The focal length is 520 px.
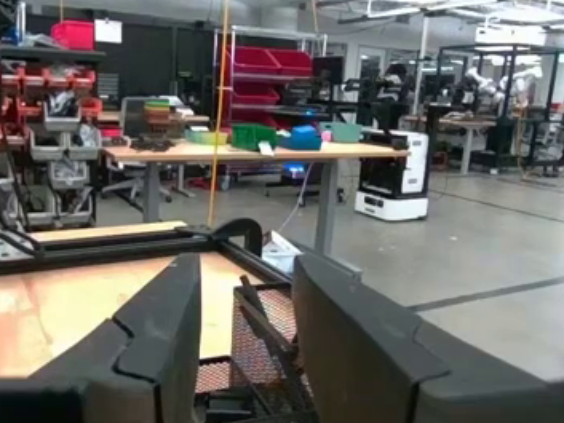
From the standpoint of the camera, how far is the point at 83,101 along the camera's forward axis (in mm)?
2177

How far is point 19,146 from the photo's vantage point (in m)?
2.069

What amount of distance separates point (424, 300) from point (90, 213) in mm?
1841

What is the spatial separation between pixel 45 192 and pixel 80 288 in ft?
5.818

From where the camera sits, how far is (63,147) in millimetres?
2106

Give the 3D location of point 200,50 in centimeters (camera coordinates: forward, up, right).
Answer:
(489.3, 157.2, -79.7)

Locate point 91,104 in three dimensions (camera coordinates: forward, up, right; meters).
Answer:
(2.204, 0.483, -0.857)

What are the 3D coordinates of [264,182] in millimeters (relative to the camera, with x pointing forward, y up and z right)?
(5327, 298, -199)

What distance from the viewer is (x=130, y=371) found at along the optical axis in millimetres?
59

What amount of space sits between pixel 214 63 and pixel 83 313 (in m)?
4.540

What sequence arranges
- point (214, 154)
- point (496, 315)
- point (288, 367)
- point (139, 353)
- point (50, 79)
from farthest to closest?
point (496, 315) → point (214, 154) → point (50, 79) → point (288, 367) → point (139, 353)

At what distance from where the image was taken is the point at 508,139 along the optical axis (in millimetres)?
6214

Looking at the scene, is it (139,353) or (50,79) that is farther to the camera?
(50,79)

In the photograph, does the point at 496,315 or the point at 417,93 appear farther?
the point at 417,93

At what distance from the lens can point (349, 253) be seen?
145.98 inches

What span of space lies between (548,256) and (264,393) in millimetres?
4088

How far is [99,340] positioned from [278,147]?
9.100ft

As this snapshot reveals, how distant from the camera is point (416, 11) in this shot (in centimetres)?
583.4

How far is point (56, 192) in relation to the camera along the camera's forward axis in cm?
218.5

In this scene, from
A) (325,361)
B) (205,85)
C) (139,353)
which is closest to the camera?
(139,353)

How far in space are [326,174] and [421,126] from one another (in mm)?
2141

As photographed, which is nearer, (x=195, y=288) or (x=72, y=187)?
(x=195, y=288)

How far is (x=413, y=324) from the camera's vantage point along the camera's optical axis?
0.249 feet
